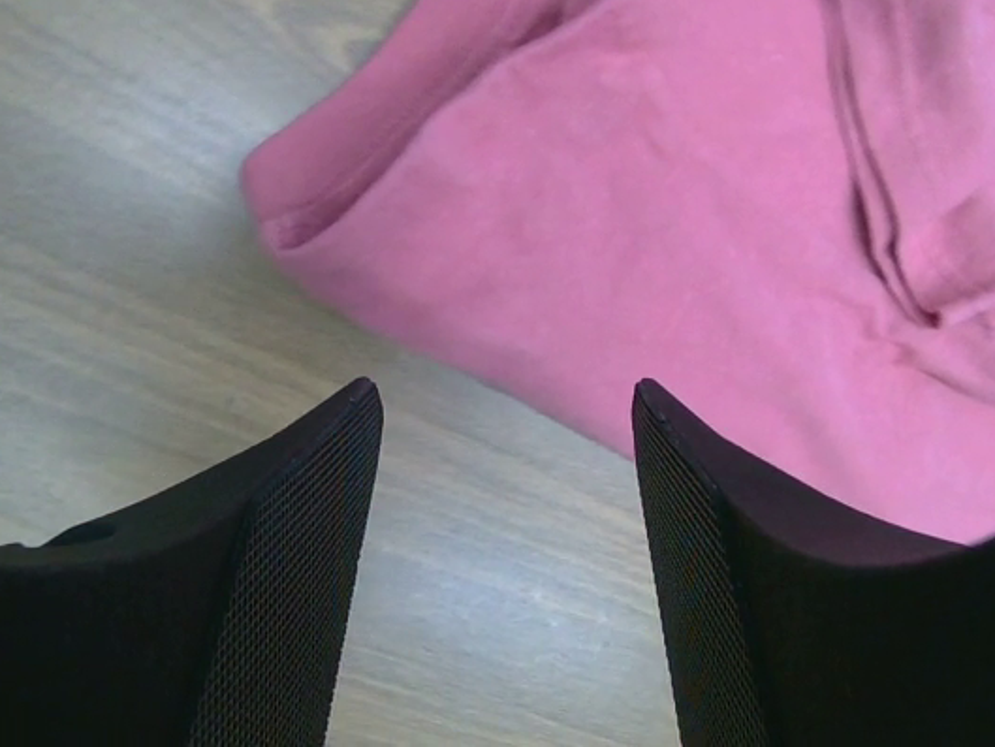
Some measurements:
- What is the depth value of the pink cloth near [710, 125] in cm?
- 25.3 centimeters
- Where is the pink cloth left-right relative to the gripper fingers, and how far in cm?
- Right: 6.7 centimeters
